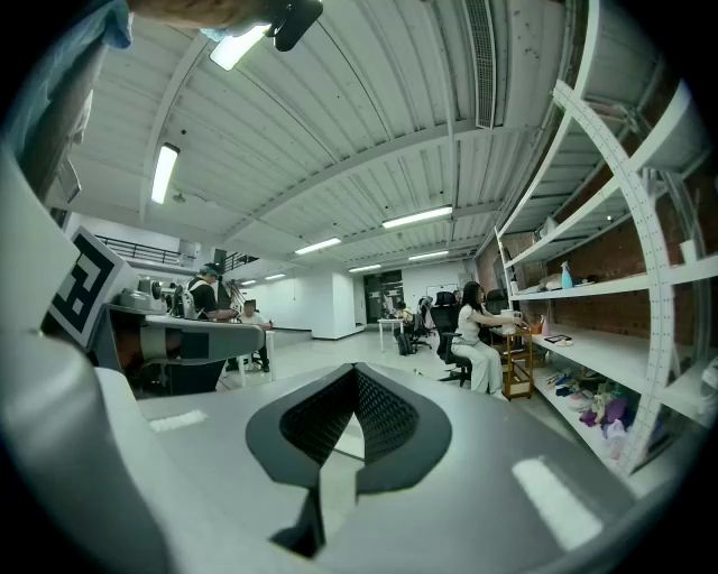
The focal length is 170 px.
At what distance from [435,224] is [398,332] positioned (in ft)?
8.672

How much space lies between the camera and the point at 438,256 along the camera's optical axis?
502.0cm

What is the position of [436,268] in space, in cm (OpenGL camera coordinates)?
(252.7, 46.1, -510.9)

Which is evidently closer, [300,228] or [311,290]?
[300,228]

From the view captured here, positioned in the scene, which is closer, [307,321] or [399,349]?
[399,349]

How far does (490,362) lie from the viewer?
1309mm

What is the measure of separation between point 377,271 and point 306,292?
2537 millimetres

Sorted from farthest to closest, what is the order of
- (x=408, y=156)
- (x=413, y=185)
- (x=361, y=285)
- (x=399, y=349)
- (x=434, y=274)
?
(x=361, y=285), (x=434, y=274), (x=399, y=349), (x=413, y=185), (x=408, y=156)

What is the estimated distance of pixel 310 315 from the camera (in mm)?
5610

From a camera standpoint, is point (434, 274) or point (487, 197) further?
point (434, 274)

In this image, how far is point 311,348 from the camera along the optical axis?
445.5cm

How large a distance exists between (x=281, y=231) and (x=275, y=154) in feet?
6.632

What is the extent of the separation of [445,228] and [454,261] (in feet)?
5.350

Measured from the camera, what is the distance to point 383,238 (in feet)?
14.253

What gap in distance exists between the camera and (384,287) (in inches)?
217.72

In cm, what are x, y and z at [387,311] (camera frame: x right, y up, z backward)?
(69.4, -65.9, -387.7)

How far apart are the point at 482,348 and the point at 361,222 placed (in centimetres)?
305.2

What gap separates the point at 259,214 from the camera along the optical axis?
2535 millimetres

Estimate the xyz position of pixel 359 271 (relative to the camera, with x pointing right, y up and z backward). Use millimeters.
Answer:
(61, 394, -5994)

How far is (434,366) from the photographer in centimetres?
243.5

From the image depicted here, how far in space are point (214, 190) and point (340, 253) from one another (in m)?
3.827

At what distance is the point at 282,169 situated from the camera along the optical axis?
185.6 centimetres

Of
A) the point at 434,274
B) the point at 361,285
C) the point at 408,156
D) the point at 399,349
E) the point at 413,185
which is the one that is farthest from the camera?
the point at 361,285
